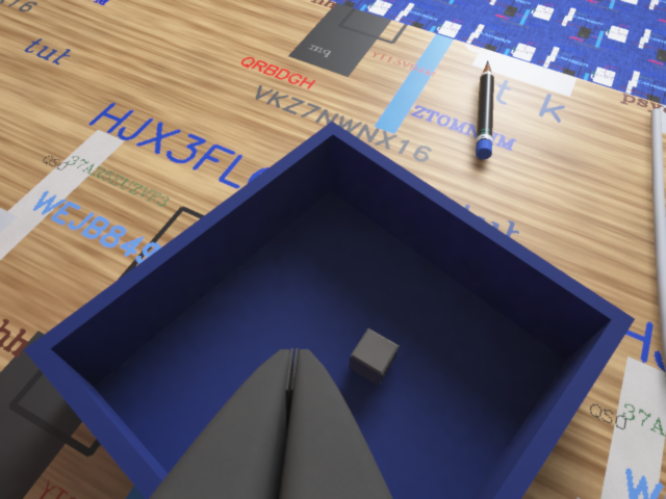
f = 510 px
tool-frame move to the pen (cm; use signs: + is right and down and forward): +12, -7, +20
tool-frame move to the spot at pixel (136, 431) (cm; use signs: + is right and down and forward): -7, +6, +5
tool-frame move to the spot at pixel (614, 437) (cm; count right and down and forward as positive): +14, +6, +5
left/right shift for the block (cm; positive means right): +3
